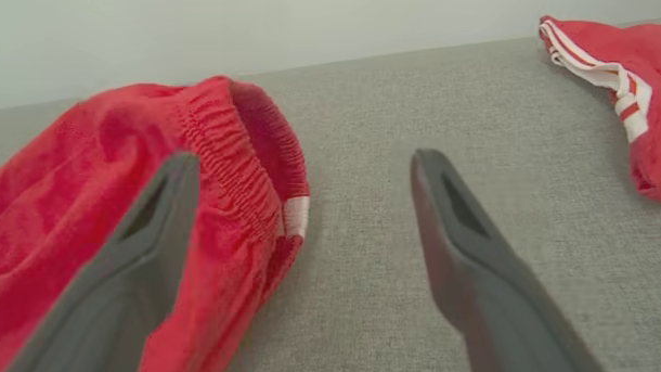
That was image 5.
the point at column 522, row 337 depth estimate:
7cm
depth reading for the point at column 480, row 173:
29cm
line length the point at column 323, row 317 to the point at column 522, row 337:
17cm
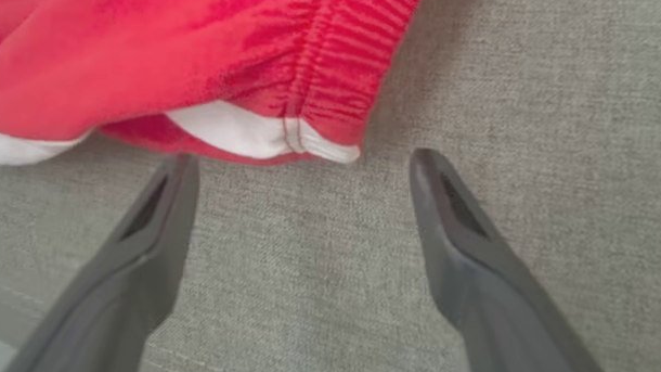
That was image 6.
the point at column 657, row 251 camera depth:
12cm
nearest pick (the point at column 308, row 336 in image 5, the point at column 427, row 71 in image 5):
the point at column 308, row 336 in image 5
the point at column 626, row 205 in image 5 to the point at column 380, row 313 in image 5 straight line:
13cm
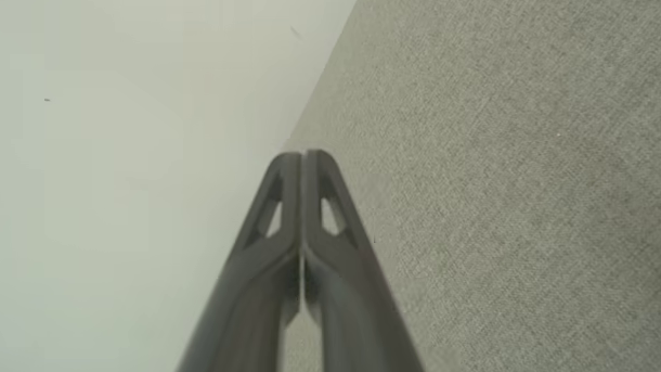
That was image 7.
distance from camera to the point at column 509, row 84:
24cm
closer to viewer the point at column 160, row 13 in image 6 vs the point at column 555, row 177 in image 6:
the point at column 555, row 177 in image 6
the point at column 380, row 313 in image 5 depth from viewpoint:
23cm
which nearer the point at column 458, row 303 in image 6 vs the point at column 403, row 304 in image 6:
the point at column 458, row 303 in image 6
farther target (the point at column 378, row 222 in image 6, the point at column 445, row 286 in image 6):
the point at column 378, row 222 in image 6
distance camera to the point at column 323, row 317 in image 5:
24cm
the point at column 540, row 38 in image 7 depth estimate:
23cm
